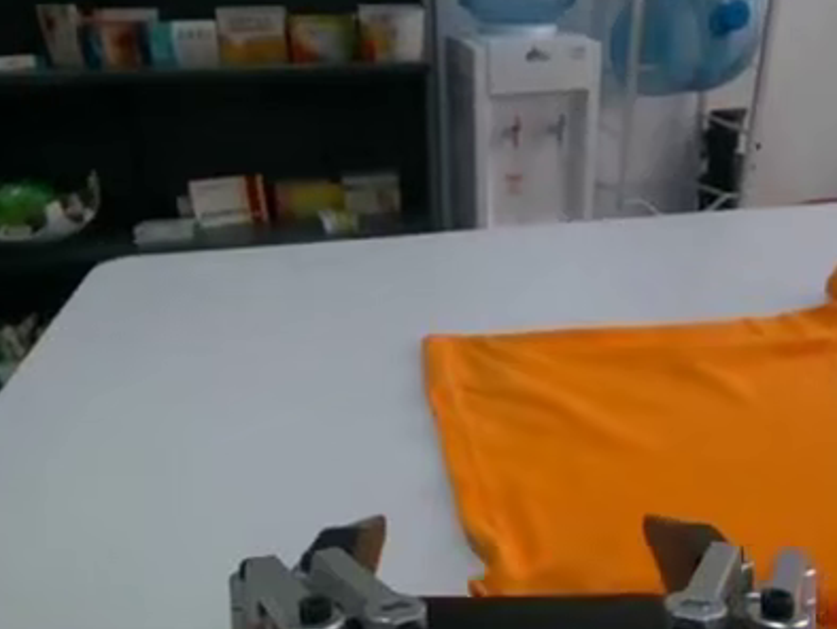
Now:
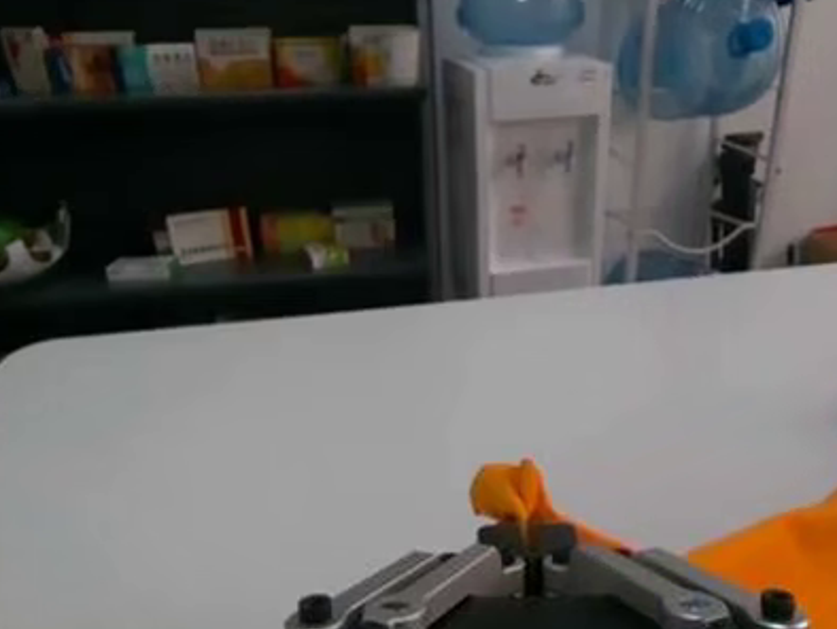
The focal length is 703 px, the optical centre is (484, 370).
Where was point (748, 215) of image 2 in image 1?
[732, 186]
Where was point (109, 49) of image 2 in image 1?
[136, 25]
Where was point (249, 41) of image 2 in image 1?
[266, 18]
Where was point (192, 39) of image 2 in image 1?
[213, 16]
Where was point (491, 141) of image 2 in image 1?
[489, 114]
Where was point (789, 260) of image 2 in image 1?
hidden
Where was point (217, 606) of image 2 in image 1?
[276, 411]
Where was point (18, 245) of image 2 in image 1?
[55, 206]
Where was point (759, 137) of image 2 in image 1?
[742, 112]
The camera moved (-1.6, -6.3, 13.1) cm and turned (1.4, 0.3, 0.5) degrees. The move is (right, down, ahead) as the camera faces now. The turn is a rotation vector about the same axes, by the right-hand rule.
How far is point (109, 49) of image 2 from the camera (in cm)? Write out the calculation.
In image 1: (136, 25)
Lens distortion: small
Corrected for the turn = (136, 25) rotated by (-1.4, -0.3, -0.5) degrees = (133, 48)
Disparity in x = 133 - 109 = 24 px
Pixels from centre = 133 - 484 = -351 px
Depth = (focal length * move right - pixels from centre * move ahead) / disparity = (703 * (-1.6) - (-351) * 13.1) / 24 = (-1124.8 - (-4598.1)) / 24 = 3473.3 / 24 = 144.7 cm
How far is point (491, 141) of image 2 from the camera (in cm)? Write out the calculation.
In image 1: (489, 114)
Lens distortion: small
Corrected for the turn = (489, 114) rotated by (-1.4, -0.3, -0.5) degrees = (483, 133)
Disparity in x = 483 - 491 = -8 px, too small to triangulate
Depth by eye: about 138.8 cm
